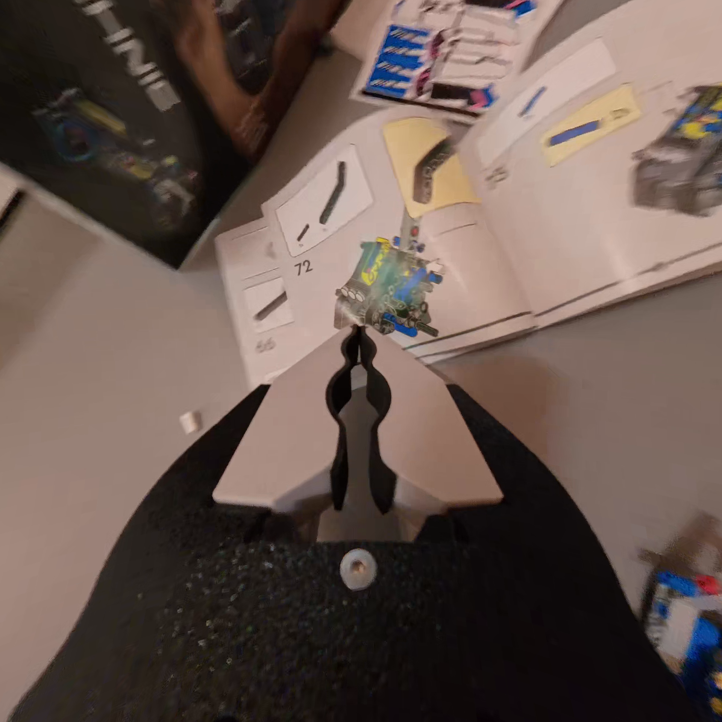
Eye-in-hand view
Say whether the spot at <372, 12> is located less than 0.11m from the camera that shot this. Answer yes or no. -> no
Say whether the spot at <138, 376> is located less than 0.3m from the camera that shot this. Answer yes or no. -> yes
Say whether the spot at <680, 617> is located less than 0.2m from the camera that shot this. Answer yes or no. -> yes
Say whether the spot at <416, 525> is located less than 0.04m from the camera that shot this. Answer yes or no. -> no
Say whether the spot at <446, 450> is located less than 0.2m from the camera that shot this. Answer yes or no. -> yes
Say whether the spot at <9, 539> is located less than 0.073m from the camera that shot this. Answer yes or no. -> no
Find the distance between the spot at <676, 504> and the camera. I need it in m. -> 0.132m
Please compute the straight-line distance between the spot at <680, 617> and the spot at <372, 12>. I need it in m. -> 0.327m
